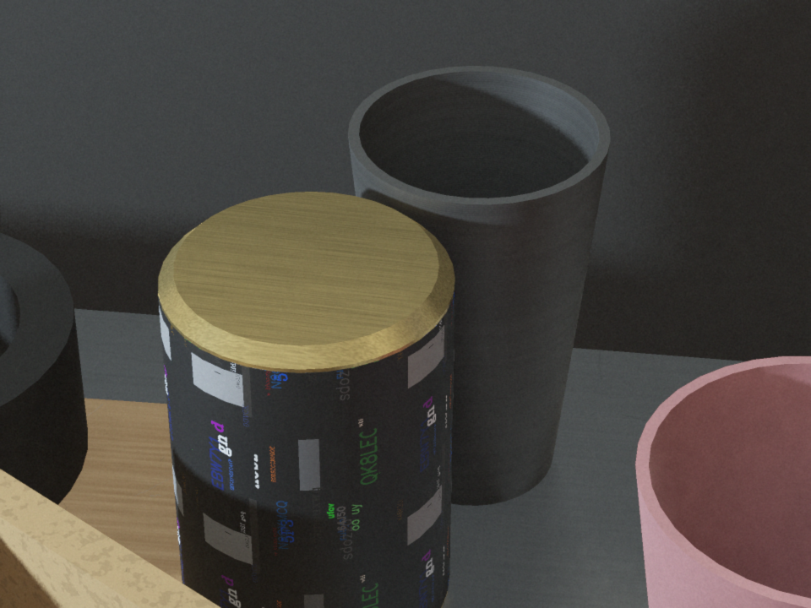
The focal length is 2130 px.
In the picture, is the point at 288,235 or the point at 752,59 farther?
the point at 752,59

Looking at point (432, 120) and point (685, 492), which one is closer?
point (685, 492)

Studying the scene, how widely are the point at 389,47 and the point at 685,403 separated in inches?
16.99

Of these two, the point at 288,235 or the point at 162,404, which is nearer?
the point at 288,235

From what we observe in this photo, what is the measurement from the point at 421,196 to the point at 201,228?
57mm

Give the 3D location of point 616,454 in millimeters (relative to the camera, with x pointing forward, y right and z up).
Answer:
(640, 63, -45)

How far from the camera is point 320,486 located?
0.523m

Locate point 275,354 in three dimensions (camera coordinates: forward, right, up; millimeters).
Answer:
(502, -31, -12)

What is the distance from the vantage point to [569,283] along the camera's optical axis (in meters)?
0.579

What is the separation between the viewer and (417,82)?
1.957ft

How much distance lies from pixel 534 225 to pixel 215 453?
0.336 ft

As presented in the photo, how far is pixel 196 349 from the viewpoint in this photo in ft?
1.674

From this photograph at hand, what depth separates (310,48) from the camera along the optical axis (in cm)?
91.7

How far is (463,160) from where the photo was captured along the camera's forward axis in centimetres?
61.4

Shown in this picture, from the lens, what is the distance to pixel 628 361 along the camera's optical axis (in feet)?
2.220

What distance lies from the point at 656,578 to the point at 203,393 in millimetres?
118

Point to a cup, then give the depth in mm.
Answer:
(495, 245), 555 mm

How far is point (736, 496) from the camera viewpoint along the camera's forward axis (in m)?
0.533
